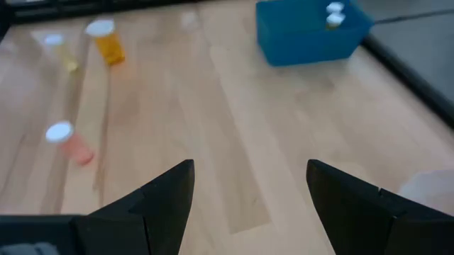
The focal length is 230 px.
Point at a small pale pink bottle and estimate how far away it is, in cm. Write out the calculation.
Location: (62, 135)
Edge pixels: (51, 126), (91, 159)
Apparent size = √((91 - 51)² + (159 - 126)²) = 52 px
Real size ≈ 6.3 cm
Distance = focal length · real size / apparent size = 230 · 6.3 / 52 = 27.9 cm
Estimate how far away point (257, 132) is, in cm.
33.3
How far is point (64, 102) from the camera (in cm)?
37.3
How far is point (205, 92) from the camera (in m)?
0.38
